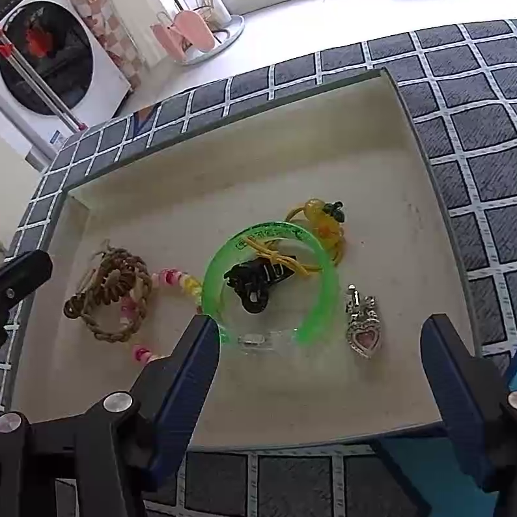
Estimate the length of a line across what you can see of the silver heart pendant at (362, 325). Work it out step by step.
Actual size ≈ 3.0 cm
Edge pixels: (362, 296), (364, 358)
Size in pixels = √((364 − 362)² + (358 − 296)²) = 62 px
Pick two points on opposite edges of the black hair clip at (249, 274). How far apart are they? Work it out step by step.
Actual size ≈ 2.3 cm
Edge pixels: (237, 264), (270, 291)
Size in pixels = √((270 − 237)² + (291 − 264)²) = 43 px
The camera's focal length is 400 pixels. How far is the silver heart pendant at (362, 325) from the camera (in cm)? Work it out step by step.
Depth = focal length × actual size ÷ size in pixels = 400 × 3.0 ÷ 62 = 19.4 cm
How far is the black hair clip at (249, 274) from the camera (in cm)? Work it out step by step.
Depth = focal length × actual size ÷ size in pixels = 400 × 2.3 ÷ 43 = 21.4 cm
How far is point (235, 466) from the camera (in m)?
0.168
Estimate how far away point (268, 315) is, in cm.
20.8
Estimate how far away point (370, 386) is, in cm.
17.1
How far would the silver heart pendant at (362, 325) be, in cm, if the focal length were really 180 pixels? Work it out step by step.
Depth = focal length × actual size ÷ size in pixels = 180 × 3.0 ÷ 62 = 8.7 cm
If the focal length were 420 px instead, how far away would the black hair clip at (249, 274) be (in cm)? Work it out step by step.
Depth = focal length × actual size ÷ size in pixels = 420 × 2.3 ÷ 43 = 22.5 cm
